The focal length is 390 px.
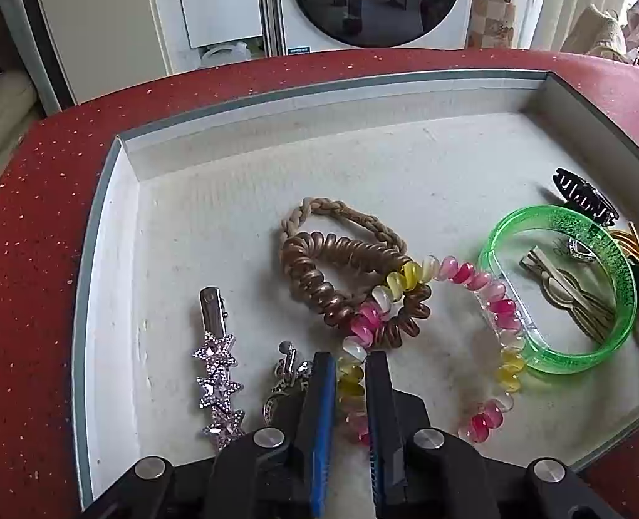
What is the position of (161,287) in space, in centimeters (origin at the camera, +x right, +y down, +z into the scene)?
(-7.2, 1.2, 16.7)

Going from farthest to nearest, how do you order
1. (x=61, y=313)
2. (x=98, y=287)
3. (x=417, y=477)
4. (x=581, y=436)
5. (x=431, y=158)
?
(x=431, y=158)
(x=61, y=313)
(x=98, y=287)
(x=581, y=436)
(x=417, y=477)

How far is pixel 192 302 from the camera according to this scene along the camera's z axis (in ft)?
0.53

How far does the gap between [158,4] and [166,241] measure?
76.4 centimetres

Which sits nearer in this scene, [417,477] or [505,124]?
[417,477]

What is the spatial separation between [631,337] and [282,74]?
0.30 metres

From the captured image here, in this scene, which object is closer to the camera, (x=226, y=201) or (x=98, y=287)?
(x=98, y=287)

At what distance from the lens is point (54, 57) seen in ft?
2.11

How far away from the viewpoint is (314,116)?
0.697 ft

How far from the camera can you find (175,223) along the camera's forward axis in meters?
0.19

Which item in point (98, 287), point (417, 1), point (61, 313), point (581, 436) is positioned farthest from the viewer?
point (417, 1)

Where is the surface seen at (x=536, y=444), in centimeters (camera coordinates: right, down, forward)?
(7.7, 6.7, 11.2)

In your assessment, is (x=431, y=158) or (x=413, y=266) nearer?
(x=413, y=266)

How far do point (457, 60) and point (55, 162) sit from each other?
1.157 ft

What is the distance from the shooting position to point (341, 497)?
0.11 metres

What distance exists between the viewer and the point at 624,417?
111 mm

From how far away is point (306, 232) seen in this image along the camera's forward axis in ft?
0.53

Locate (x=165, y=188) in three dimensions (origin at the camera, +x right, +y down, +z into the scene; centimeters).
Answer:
(-8.8, -4.0, 20.6)

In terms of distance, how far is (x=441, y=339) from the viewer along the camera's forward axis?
0.14m

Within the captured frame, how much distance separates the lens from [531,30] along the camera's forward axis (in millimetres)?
1039

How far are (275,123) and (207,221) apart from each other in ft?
0.23

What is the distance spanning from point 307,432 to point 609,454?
0.12 meters

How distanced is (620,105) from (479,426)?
342mm
